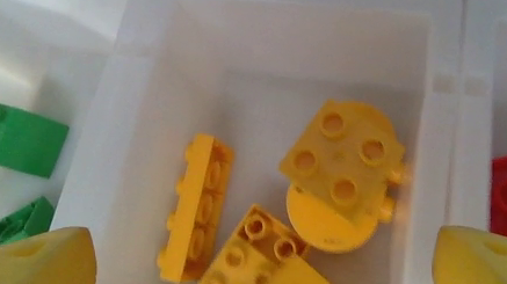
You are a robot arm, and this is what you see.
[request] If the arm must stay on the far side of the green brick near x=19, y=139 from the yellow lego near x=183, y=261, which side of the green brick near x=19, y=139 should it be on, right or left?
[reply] Left
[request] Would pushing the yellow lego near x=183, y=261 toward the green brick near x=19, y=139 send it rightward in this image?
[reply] No
